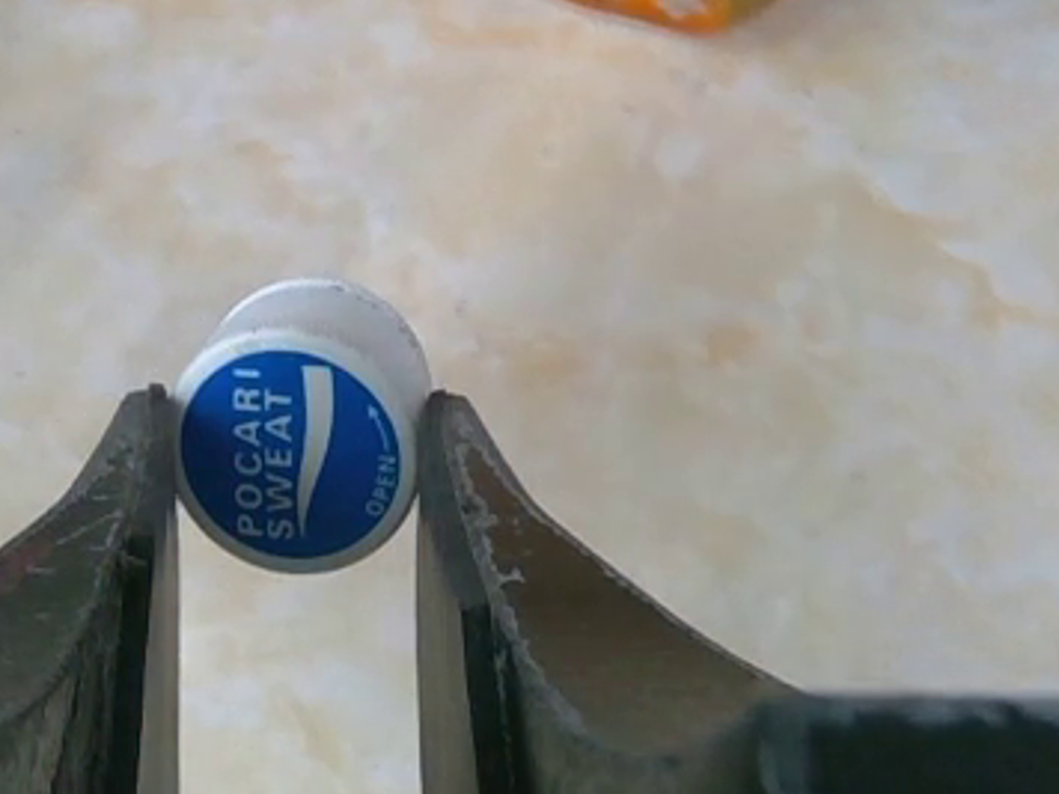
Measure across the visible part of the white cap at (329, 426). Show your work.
Physical size ≈ 2.5 cm
Edge pixels: (179, 426), (414, 426)
Apparent size = 414 - 179 = 235 px
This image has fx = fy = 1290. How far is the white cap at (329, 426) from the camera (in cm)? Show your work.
Distance from the camera = focal length × physical size / apparent size = 1290 × 2.5 / 235 = 13.7 cm
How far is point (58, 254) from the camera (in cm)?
42.1
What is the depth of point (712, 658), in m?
0.075
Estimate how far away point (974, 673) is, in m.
0.279
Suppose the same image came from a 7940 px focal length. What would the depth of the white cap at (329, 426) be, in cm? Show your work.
Distance from the camera = focal length × physical size / apparent size = 7940 × 2.5 / 235 = 84.5 cm
